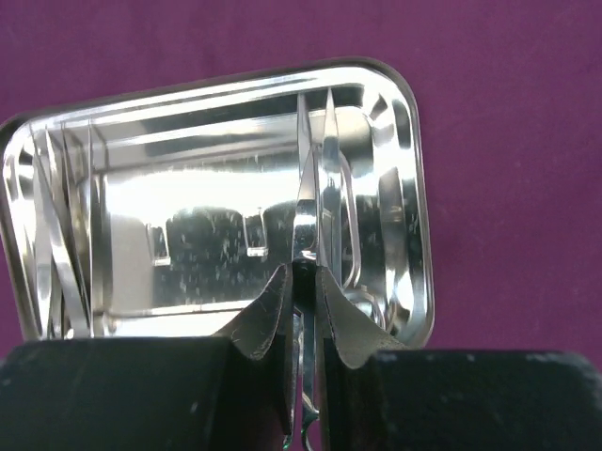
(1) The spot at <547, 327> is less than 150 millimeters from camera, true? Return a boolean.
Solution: false
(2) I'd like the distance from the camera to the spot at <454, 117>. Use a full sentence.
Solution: The scene depth at the spot at <454, 117> is 188 millimeters.
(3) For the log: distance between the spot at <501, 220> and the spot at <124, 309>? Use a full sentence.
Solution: The vector from the spot at <501, 220> to the spot at <124, 309> has a length of 222 millimeters.
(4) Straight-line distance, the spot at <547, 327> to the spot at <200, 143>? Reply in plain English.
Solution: Straight-line distance, the spot at <547, 327> to the spot at <200, 143>: 214 millimeters.
